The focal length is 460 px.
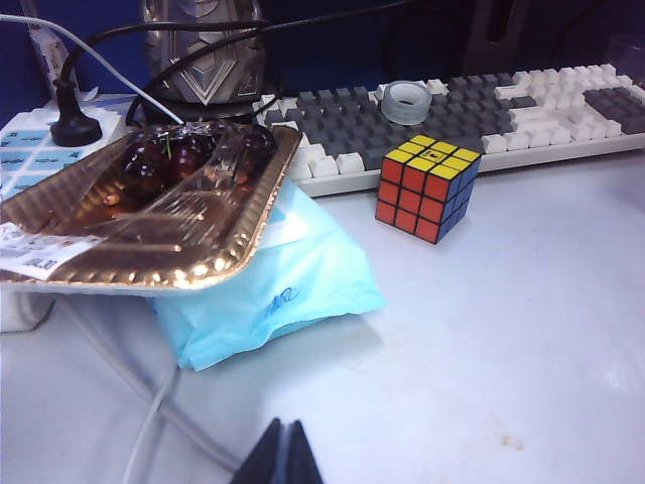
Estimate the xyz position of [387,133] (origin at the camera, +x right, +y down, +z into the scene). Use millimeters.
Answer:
(52, -102, 424)

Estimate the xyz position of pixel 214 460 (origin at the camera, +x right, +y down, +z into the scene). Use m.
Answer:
(-0.056, 0.103, 0.219)

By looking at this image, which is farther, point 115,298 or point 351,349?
point 115,298

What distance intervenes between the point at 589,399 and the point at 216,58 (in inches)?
16.09

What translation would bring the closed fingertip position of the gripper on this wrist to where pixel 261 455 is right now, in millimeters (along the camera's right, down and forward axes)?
(-3, 0, -12)

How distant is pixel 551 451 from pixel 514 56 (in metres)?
0.492

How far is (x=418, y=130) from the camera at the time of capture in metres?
0.432

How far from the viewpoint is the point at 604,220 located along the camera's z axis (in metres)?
0.386

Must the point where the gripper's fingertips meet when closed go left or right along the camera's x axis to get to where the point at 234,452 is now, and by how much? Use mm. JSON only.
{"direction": "left", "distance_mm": 38}

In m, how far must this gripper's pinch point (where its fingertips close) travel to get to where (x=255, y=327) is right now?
0.155

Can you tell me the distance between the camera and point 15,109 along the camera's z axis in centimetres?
48.4

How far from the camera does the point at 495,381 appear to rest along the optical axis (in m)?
0.258

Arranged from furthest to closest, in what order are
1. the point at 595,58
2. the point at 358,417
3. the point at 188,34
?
the point at 595,58 > the point at 188,34 > the point at 358,417

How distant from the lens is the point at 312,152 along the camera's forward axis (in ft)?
1.316

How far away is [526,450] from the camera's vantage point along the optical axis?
0.744ft

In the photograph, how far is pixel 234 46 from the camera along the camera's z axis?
44.1 centimetres

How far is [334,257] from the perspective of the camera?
268mm

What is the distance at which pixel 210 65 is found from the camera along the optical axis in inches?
17.36

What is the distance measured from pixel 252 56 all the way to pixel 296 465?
0.443 meters

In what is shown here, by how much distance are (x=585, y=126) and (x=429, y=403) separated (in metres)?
0.347

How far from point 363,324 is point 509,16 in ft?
1.452

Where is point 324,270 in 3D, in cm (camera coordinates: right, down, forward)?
(-0.4, 1.6, 26.4)

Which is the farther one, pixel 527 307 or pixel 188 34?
pixel 188 34

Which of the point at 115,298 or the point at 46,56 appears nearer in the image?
the point at 115,298

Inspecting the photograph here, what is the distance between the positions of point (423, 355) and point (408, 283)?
62mm

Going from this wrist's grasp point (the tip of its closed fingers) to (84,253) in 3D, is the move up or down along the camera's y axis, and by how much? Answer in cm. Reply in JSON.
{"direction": "up", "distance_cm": 3.3}

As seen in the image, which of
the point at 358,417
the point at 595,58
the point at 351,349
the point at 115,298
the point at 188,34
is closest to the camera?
the point at 358,417
